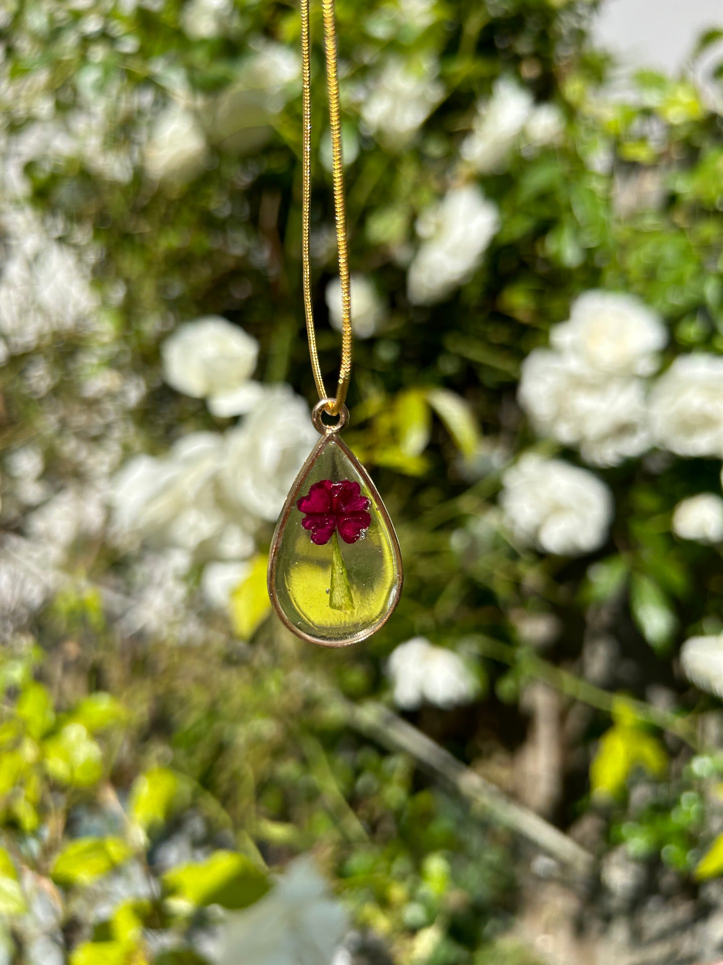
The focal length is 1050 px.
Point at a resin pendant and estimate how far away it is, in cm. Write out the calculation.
Pixel: (333, 548)
Endpoints: (326, 399), (337, 645)
Span in the image = √((337 - 326)² + (645 - 399)²) = 246 px
Actual span ≈ 3.2 cm
Distance = focal length · actual span / span in the image = 1050 · 3.2 / 246 = 13.7 cm
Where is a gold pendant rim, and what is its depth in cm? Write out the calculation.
Pixel: (283, 520)
Endpoints: (329, 427), (333, 647)
Span in the image = √((333 - 329)² + (647 - 427)²) = 220 px
Actual span ≈ 2.8 cm
Distance = focal length · actual span / span in the image = 1050 · 2.8 / 220 = 13.4 cm
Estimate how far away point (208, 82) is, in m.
0.18
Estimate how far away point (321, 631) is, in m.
0.13
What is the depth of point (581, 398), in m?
0.19
